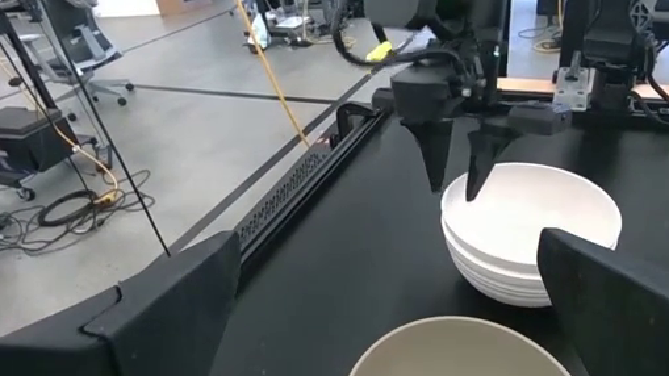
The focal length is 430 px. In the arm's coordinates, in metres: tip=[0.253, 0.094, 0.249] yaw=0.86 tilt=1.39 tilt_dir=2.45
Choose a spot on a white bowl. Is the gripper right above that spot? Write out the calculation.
White bowl: at (535, 197)
Where the gripper would land: below the image
Gap right in the image ≈ 0.149 m
Gap up in the image ≈ 0.267 m
Image right, in the arm's axes = (cos(yaw), sin(yaw)) = (cos(0.86), sin(0.86)) = (0.652, 0.758)
Image up, in the arm's axes = (-sin(yaw), cos(yaw)) = (-0.758, 0.652)
Move = gap right × image right + gap up × image up = 0.149 × (0.652, 0.758) + 0.267 × (-0.758, 0.652) = (-0.105, 0.287) m
Goal = tip + move = (0.253, 0.094) + (-0.105, 0.287) = (0.148, 0.381) m
Length of the move = √((-0.105)² + 0.287²) = 0.306 m
Lined up (within 0.02 m)? 0.306 ≥ 0.02, so no
